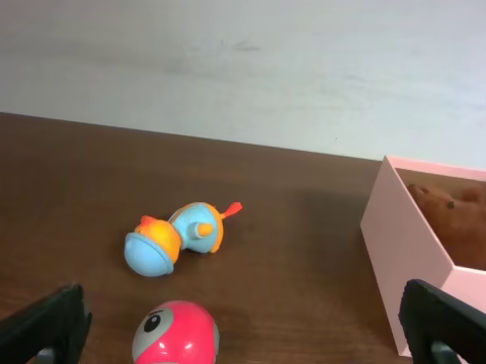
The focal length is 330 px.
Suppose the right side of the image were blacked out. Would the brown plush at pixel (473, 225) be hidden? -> yes
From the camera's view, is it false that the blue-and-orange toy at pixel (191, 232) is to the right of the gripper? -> yes
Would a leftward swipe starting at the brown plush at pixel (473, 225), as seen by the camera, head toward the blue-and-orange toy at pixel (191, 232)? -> yes
